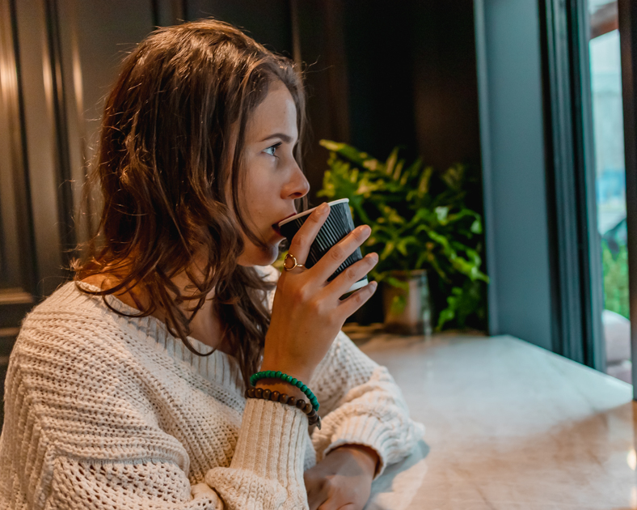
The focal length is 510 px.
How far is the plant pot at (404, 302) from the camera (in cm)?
183.7
